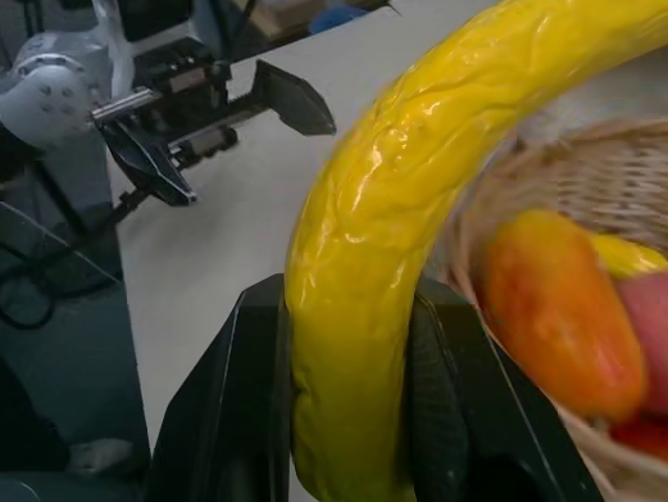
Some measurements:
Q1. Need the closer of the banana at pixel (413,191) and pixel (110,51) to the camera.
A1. banana at pixel (413,191)

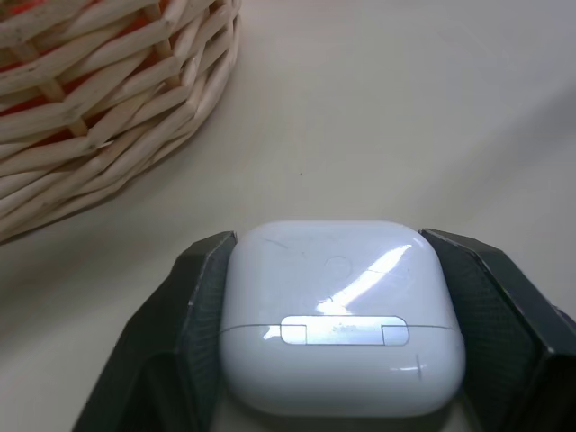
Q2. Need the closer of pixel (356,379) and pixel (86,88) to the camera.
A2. pixel (356,379)

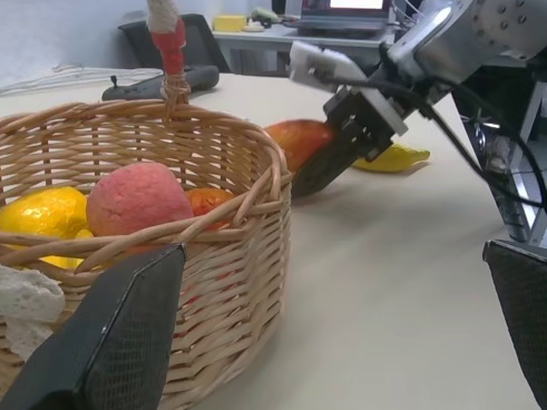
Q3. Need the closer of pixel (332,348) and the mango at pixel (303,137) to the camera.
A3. pixel (332,348)

